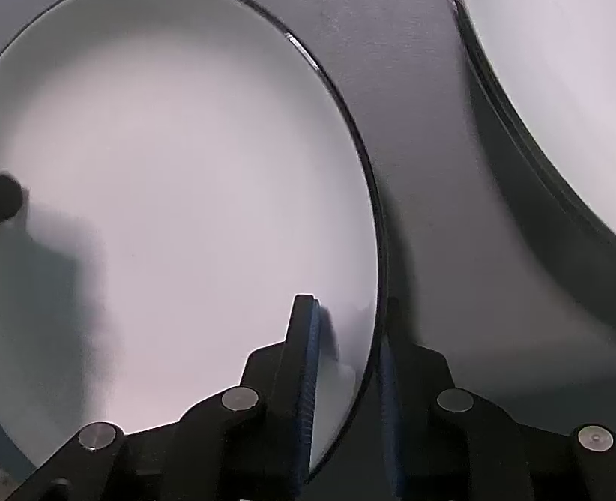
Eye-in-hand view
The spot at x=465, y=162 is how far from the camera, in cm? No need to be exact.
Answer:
12 cm.
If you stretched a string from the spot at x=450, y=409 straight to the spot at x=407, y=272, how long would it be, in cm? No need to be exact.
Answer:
6 cm.
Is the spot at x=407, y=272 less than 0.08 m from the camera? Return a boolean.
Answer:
False
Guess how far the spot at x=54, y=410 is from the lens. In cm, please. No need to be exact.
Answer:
14 cm.
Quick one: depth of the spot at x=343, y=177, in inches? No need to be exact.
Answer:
4 in.
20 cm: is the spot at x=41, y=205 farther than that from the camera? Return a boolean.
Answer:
False
